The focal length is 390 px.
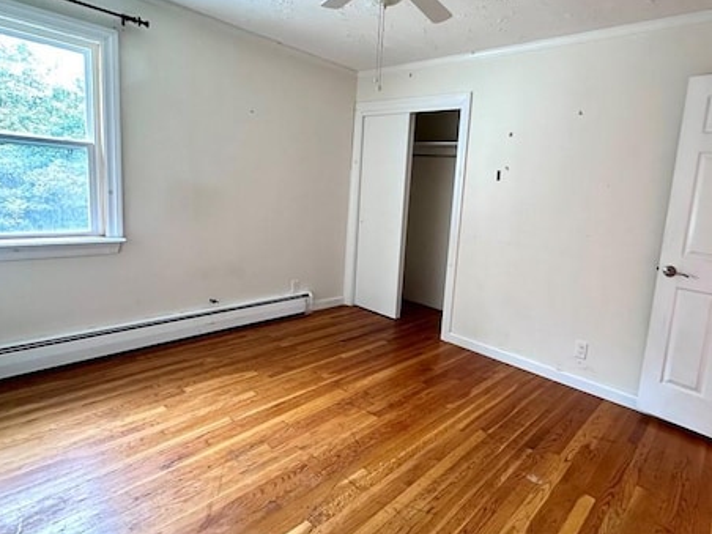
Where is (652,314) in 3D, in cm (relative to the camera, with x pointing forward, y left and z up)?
(220, -183, -29)

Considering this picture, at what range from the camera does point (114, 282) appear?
3022 mm

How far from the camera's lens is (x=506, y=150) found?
288cm

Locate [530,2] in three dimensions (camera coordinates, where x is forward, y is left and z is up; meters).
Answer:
(2.07, -1.02, 1.54)

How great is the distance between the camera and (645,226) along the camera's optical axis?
2240mm

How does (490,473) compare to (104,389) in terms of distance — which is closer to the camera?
(490,473)

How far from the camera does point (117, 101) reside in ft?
9.09

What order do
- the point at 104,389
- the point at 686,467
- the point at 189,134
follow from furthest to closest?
1. the point at 189,134
2. the point at 104,389
3. the point at 686,467

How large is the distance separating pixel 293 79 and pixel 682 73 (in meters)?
2.94

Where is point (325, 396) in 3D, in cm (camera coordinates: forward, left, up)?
(257, 16, -80)

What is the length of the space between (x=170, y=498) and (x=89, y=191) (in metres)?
2.05

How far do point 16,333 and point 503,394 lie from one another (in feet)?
10.1

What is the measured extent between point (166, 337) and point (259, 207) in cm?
126

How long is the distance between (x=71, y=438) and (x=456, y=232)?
2746 millimetres

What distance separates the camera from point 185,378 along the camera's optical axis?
2.77m

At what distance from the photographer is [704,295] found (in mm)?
1981

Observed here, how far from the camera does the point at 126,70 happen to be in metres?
2.78

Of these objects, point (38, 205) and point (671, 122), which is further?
point (38, 205)

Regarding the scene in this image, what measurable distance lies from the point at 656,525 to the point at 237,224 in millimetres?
3305

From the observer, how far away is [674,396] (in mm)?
2151

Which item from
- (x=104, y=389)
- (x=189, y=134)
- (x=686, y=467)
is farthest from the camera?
(x=189, y=134)

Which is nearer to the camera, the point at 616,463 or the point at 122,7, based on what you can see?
the point at 616,463

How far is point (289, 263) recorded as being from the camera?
392cm
